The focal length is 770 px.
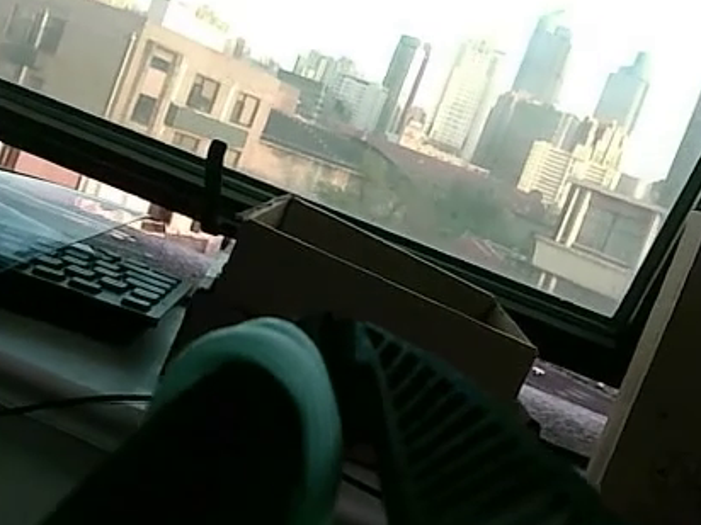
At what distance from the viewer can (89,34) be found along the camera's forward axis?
0.751m

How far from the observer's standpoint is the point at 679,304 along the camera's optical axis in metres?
0.403

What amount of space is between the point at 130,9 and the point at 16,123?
150 mm

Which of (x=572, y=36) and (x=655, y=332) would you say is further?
(x=572, y=36)

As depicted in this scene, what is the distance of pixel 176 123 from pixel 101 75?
0.288ft

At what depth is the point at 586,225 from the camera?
26.91 inches

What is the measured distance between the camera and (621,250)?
68.1 cm

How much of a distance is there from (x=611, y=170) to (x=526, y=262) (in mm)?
113

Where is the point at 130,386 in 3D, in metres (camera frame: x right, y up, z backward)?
(-0.110, -0.062, -0.400)

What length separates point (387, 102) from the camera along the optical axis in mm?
700

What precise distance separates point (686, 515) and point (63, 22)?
680 mm

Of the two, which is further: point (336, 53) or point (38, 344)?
point (336, 53)

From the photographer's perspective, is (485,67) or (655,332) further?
(485,67)

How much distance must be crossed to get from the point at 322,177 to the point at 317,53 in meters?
0.116

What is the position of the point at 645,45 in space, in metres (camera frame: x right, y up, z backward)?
(0.256, 0.189, -0.643)

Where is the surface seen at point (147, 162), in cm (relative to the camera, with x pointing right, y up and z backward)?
(-18.6, 9.2, -71.4)

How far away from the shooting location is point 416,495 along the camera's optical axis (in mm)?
94

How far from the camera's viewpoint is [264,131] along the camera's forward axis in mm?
730

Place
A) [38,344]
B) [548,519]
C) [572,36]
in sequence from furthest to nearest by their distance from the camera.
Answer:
[572,36], [38,344], [548,519]

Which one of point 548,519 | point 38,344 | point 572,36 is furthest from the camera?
point 572,36

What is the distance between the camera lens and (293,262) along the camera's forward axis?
0.368m

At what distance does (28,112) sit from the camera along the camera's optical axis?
72.8 cm

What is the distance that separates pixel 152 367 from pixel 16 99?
1.430 feet
